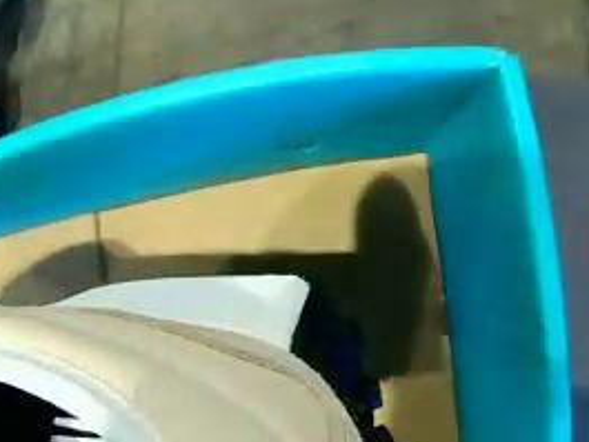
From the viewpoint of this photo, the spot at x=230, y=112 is 16.2 centimetres away.
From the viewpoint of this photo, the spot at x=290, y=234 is 27.5 centimetres away.
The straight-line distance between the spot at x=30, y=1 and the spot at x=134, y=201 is 137.2 centimetres.
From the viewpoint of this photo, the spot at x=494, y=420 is 19.1 centimetres away.
